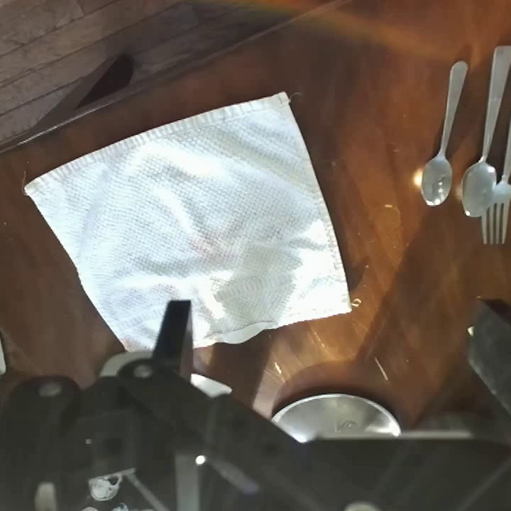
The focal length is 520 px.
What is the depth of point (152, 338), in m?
0.652
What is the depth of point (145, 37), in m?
1.216
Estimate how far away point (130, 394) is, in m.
0.108
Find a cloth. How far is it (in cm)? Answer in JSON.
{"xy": [184, 211], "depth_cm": 55.1}
